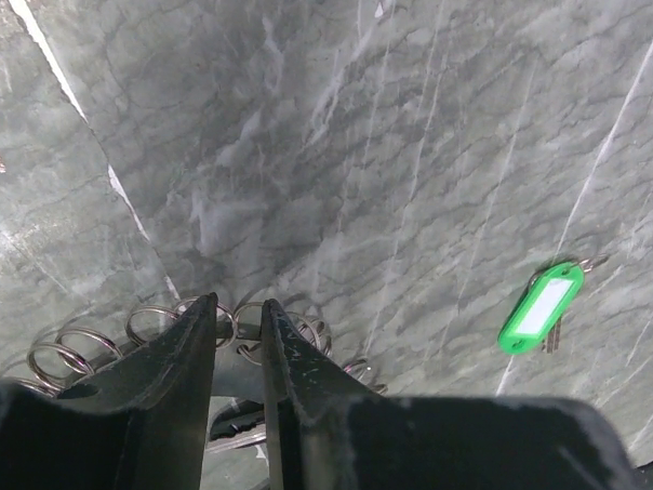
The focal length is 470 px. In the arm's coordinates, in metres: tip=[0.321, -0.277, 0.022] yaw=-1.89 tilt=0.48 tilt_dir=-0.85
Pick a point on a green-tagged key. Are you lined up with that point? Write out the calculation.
Green-tagged key: pixel (556, 286)
Spot straight below the gripper: (231, 288)
Error right in the picture ≈ 0.134 m
Error up in the picture ≈ -0.015 m
Picture right, in the arm's axes = (cos(yaw), sin(yaw)) = (cos(-1.89), sin(-1.89)) = (-0.314, -0.949)
Picture up, in the arm's axes = (-sin(yaw), cos(yaw)) = (0.949, -0.314)
Move = error right × picture right + error up × picture up = 0.134 × (-0.314, -0.949) + (-0.015) × (0.949, -0.314) = (-0.056, -0.122) m
Target = tip + move = (0.321, -0.277) + (-0.056, -0.122) = (0.265, -0.399) m
Distance to move = √((-0.056)² + (-0.122)²) = 0.134 m
Lined up (within 0.02 m)? 0.134 ≥ 0.02, so no
